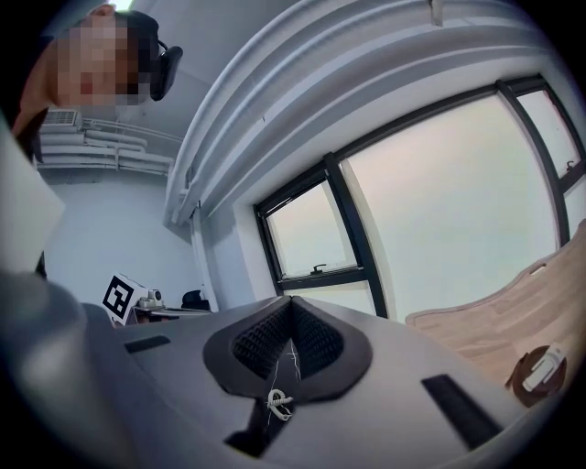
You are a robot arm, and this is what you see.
The spot at (262,107) or the spot at (252,234): which one is nearer the camera?
Answer:
The spot at (262,107).
distance from camera to the spot at (276,281)? Round it. Write numbers in words.
Answer:
Four feet.
How far does the spot at (209,211) lie from the point of view of this shot? Round it. Write numbers in words.
Answer:
Six feet.
Tell me: the spot at (398,165) or the spot at (266,136), which is nearer the camera?
Answer:
The spot at (398,165).
For this image, determine the depth of the spot at (292,234). Round it. Write numbers in words.
Answer:
Four feet.
